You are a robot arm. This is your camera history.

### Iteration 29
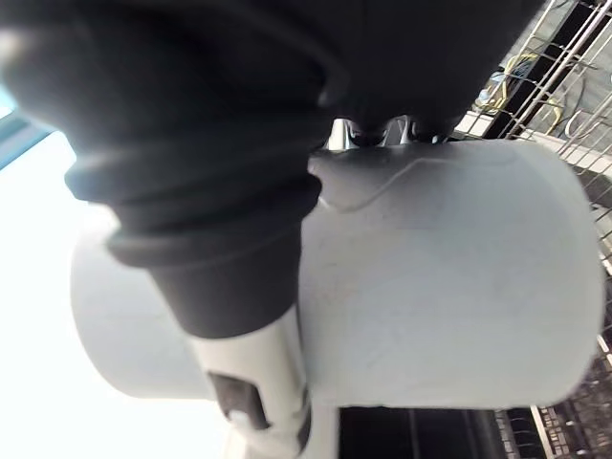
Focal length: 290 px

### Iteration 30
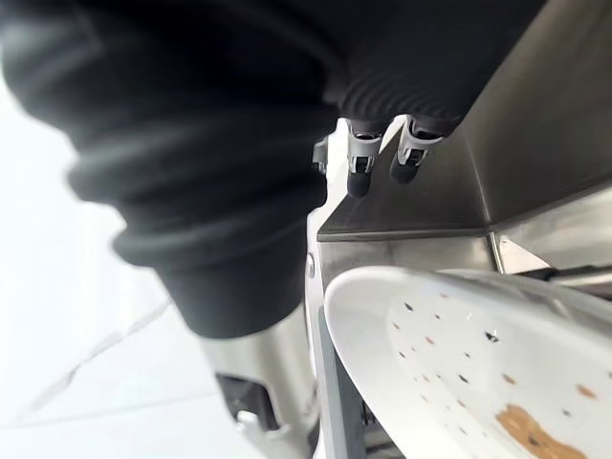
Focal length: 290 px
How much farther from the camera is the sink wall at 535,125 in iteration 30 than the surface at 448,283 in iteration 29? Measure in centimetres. 8.0 centimetres
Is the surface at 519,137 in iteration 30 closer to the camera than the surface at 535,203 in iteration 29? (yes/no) no

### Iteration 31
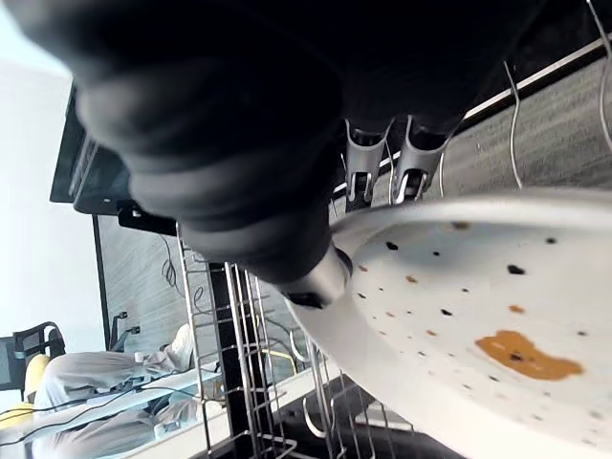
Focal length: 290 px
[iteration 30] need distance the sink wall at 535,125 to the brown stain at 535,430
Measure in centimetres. around 16.2 centimetres
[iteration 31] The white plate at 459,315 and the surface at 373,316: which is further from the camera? the surface at 373,316
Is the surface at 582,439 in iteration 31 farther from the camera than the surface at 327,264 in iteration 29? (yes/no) yes
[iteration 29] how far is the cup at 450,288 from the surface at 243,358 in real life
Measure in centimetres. around 6.5 centimetres
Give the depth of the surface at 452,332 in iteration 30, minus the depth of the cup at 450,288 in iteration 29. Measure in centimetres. 5.0 centimetres
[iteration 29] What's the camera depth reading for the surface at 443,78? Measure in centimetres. around 7.1 centimetres
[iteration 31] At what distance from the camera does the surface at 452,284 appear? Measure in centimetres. around 13.7 centimetres
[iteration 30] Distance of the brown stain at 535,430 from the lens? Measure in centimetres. around 12.3 centimetres
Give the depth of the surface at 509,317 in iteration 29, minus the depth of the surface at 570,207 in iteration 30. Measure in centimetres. -12.1 centimetres
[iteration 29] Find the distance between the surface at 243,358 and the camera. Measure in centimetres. around 7.6 centimetres
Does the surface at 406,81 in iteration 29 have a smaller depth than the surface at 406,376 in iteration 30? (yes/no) yes
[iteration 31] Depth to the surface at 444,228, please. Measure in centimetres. around 10.7 centimetres
